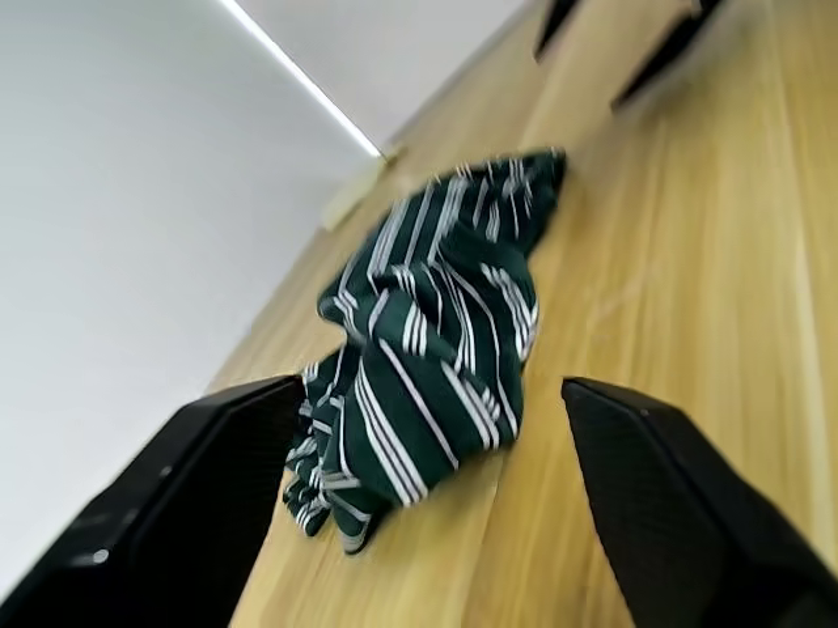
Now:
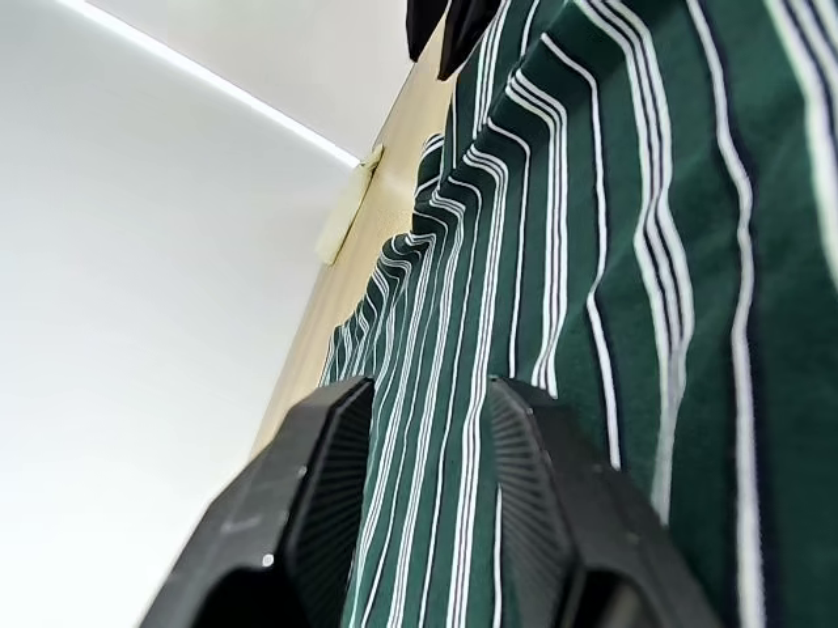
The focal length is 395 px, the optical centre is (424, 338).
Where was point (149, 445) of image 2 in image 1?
[152, 364]
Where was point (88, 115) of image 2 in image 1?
[157, 64]
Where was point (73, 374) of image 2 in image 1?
[99, 286]
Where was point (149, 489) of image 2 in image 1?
[143, 403]
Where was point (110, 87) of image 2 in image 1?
[182, 44]
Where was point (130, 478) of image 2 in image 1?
[129, 388]
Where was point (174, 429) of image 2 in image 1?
[176, 356]
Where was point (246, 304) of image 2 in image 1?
[261, 263]
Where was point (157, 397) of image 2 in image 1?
[167, 324]
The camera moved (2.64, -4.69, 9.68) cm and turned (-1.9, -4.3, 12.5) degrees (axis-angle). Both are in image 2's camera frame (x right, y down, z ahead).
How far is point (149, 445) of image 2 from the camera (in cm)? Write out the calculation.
In image 1: (152, 364)
Lens distortion: small
With the camera's turn undone = (152, 364) rotated by (1.9, 4.3, -12.5) degrees = (204, 402)
Parallax in x = 204 - 149 = 55 px
Pixels from centre = 204 - 424 = -220 px
Depth = (focal length · move right - pixels from centre · move ahead) / parallax = (395 · 2.64 - (-220) · 9.68) / 55 = (1042.8 - (-2129.6)) / 55 = 3172.4 / 55 = 57.7 cm
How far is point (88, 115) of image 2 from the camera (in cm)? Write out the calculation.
In image 1: (157, 64)
Lens distortion: small
With the camera's turn undone = (157, 64) rotated by (1.9, 4.3, -12.5) degrees = (142, 119)
Parallax in x = 142 - 88 = 54 px
Pixels from centre = 142 - 424 = -282 px
Depth = (focal length · move right - pixels from centre · move ahead) / parallax = (395 · 2.64 - (-282) · 9.68) / 54 = (1042.8 - (-2729.76)) / 54 = 3772.56 / 54 = 69.9 cm
